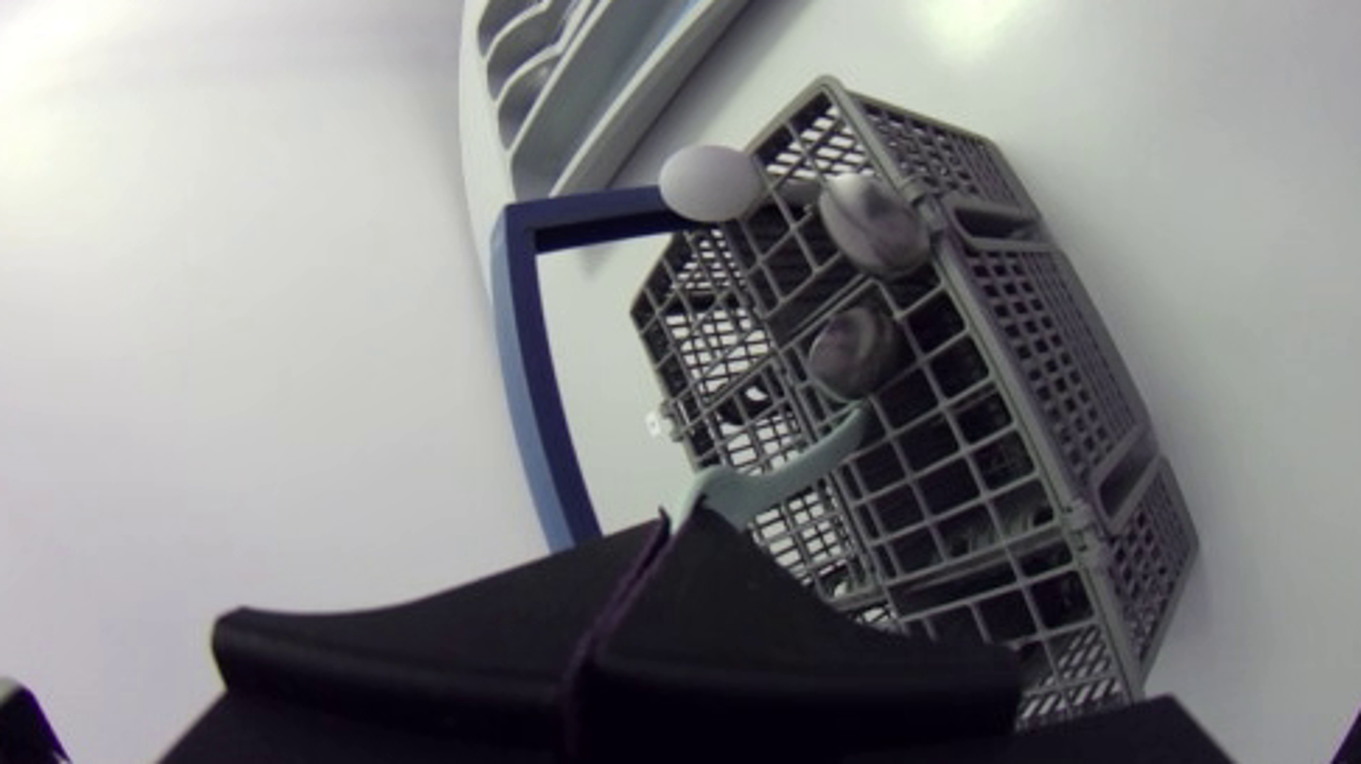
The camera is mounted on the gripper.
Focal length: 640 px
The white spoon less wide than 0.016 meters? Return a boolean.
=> False
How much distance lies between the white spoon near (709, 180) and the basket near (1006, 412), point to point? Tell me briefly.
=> 0.12 meters
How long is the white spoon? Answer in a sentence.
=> I'd say 0.04 meters.
